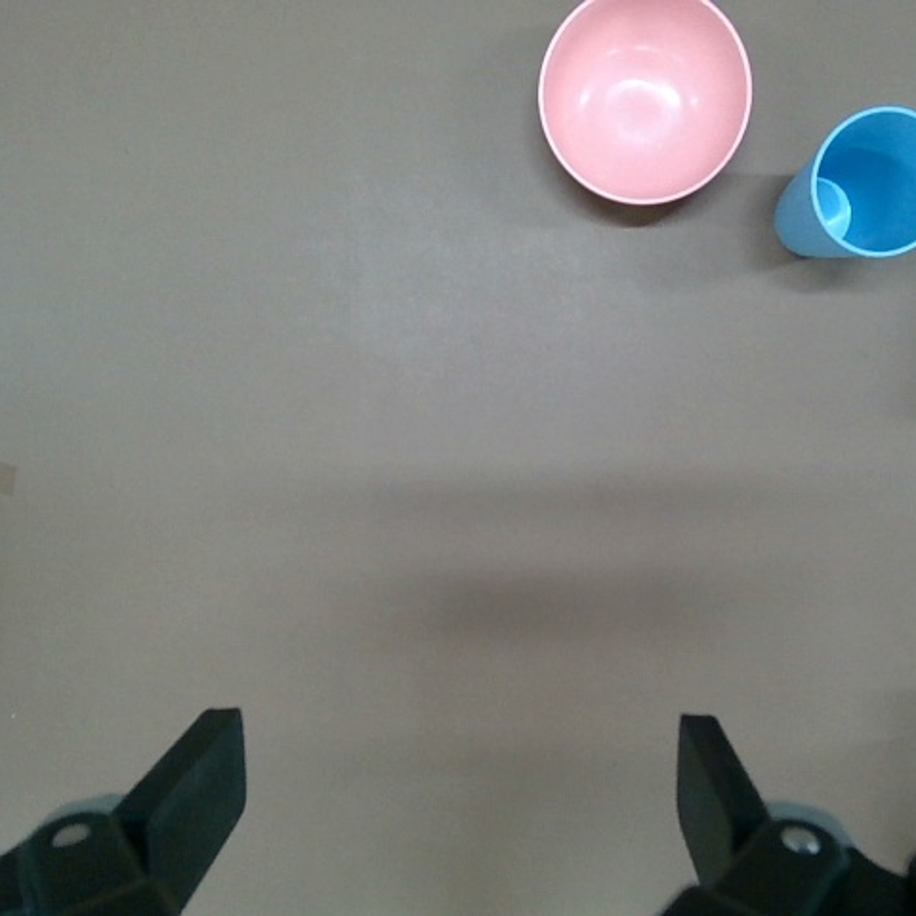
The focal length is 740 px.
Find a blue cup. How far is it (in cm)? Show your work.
Location: (874, 191)
Edges: (865, 111), (865, 256)
Apparent size = 256 - 111 = 145 px
Physical size ≈ 9.3 cm
Depth = focal length * physical size / apparent size = 740 * 9.3 / 145 = 47.5 cm
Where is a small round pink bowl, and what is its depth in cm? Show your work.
Location: (645, 90)
Edges: (539, 102), (750, 102)
Apparent size = 750 - 539 = 211 px
Physical size ≈ 13.4 cm
Depth = focal length * physical size / apparent size = 740 * 13.4 / 211 = 47.0 cm
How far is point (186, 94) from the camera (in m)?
0.514
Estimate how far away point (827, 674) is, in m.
0.568
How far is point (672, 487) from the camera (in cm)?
54.9
